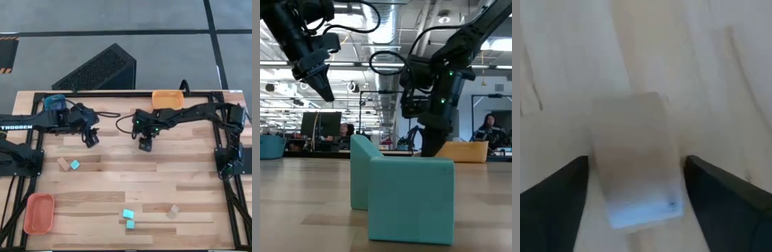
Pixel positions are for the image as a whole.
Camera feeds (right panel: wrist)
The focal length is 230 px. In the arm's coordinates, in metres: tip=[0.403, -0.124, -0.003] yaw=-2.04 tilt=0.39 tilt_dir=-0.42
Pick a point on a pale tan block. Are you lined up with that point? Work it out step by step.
Pale tan block: pixel (633, 162)
Going straight down, the gripper lands at: (638, 166)
Gap right in the picture ≈ -0.004 m
Gap up in the picture ≈ 0.004 m
Picture right, in the arm's axes = (cos(yaw), sin(yaw)) = (cos(-2.04), sin(-2.04)) = (-0.452, -0.892)
Picture up, in the arm's axes = (-sin(yaw), cos(yaw)) = (0.892, -0.452)
Move = gap right × picture right + gap up × picture up = -0.004 × (-0.452, -0.892) + 0.004 × (0.892, -0.452) = (0.005, 0.002) m
New position = tip + move = (0.403, -0.124) + (0.005, 0.002) = (0.408, -0.122) m
Distance to move = √(0.005² + 0.002²) = 0.005 m
Lined up (within 0.02 m)? 0.005 < 0.02, so yes
